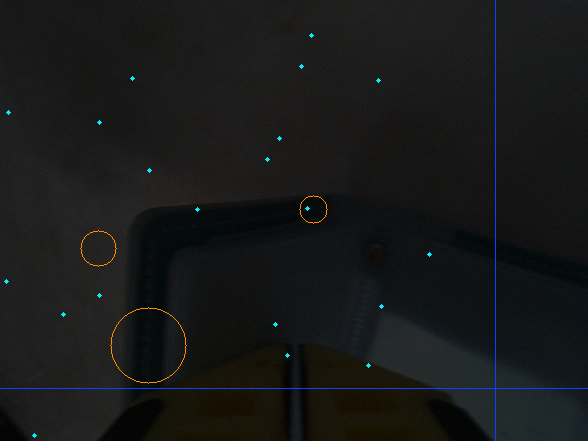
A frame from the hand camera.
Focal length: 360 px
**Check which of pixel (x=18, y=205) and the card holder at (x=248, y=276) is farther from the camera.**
Pixel (x=18, y=205)

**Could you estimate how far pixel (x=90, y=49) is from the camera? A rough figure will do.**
~167 millimeters

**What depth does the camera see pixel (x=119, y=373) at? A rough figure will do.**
~211 millimeters

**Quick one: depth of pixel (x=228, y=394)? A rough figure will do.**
~70 millimeters

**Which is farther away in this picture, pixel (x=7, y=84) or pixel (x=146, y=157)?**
Pixel (x=7, y=84)

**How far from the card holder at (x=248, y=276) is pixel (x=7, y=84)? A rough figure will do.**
~227 millimeters

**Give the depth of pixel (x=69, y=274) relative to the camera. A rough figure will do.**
~218 millimeters

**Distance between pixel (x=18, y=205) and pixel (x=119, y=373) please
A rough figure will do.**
~128 millimeters

